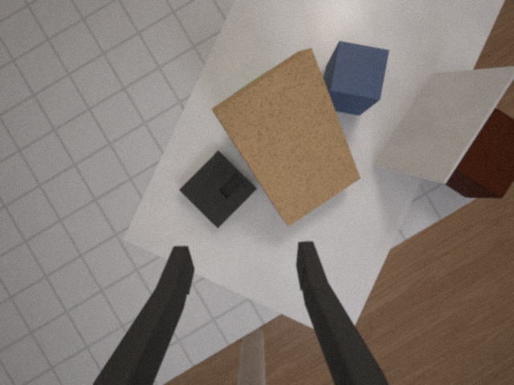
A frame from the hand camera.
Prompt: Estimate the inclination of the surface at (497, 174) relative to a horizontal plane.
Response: 0 deg

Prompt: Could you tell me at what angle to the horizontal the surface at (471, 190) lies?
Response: 90 deg

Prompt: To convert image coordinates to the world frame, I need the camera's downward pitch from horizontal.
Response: 89 deg

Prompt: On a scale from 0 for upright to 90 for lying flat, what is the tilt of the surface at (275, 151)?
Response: 61 deg

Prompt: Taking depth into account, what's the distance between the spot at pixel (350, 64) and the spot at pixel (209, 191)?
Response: 23 cm

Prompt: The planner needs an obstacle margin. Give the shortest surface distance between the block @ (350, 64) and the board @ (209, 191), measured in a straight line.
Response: 14 cm

